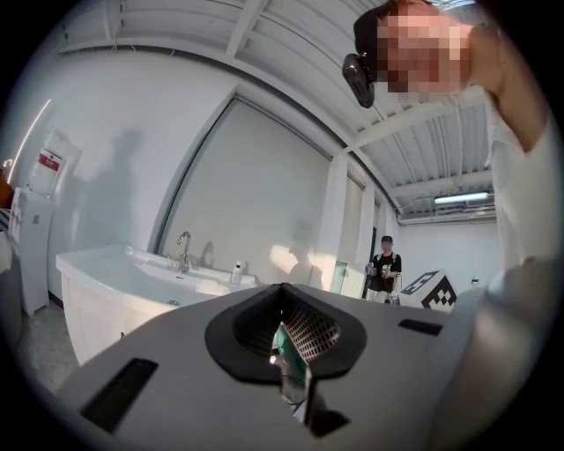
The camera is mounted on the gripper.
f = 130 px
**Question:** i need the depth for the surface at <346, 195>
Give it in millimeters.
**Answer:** 1982 mm.

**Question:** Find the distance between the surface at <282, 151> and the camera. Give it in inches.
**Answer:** 54.3 in.

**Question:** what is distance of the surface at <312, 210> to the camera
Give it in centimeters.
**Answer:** 154.8 cm.

